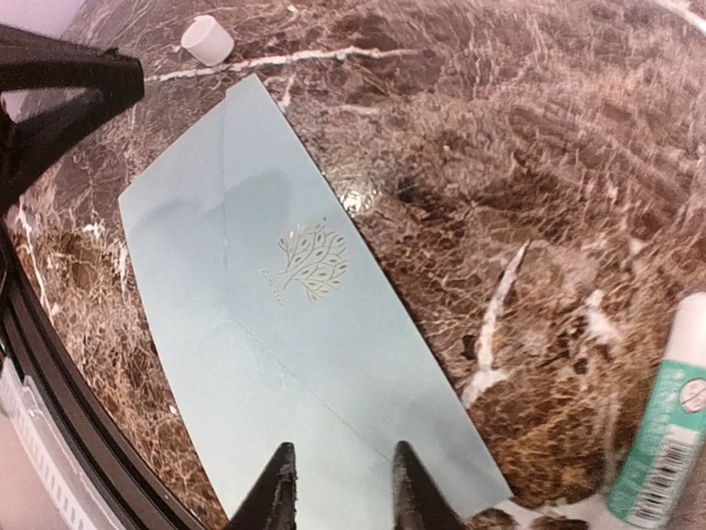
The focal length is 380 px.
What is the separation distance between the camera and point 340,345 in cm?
13.4

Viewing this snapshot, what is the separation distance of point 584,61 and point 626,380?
0.124m

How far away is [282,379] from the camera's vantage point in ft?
0.454

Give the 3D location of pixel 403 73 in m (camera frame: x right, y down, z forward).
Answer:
(0.026, -0.083, 0.148)

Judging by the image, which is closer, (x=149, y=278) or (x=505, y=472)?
(x=505, y=472)

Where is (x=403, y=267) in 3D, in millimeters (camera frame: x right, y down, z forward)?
(21, 1, 134)

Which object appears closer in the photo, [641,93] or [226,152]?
[641,93]

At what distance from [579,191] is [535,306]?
0.044 m

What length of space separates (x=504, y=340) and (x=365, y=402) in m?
0.052

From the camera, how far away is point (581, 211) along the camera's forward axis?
11.3 cm

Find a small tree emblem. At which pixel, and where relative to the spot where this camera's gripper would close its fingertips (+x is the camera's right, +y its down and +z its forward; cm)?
(307, 263), offset (-1.4, -5.3, 5.2)

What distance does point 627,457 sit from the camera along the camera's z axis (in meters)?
0.086

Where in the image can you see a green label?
(660,447)

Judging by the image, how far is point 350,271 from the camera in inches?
5.45

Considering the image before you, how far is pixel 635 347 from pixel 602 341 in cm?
1.3

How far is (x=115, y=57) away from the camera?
0.321 ft

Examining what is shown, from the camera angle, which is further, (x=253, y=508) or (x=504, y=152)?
(x=504, y=152)

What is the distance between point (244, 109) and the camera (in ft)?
0.578

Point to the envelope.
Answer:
[276, 331]

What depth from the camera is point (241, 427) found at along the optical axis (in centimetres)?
13.9
